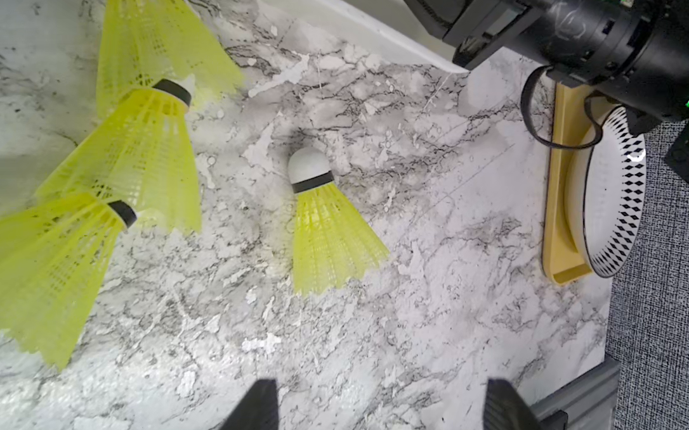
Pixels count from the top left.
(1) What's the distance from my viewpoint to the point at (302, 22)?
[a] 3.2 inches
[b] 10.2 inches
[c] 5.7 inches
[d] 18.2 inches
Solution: b
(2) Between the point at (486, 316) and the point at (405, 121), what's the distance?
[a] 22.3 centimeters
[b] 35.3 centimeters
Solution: a
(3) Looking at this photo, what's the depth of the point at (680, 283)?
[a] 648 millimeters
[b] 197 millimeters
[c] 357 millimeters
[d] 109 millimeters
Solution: a
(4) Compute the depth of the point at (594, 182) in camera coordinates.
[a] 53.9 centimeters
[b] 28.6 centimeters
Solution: a
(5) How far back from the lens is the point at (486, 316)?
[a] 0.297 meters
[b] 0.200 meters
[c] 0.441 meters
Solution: c
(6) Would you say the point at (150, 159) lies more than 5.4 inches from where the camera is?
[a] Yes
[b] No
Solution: a
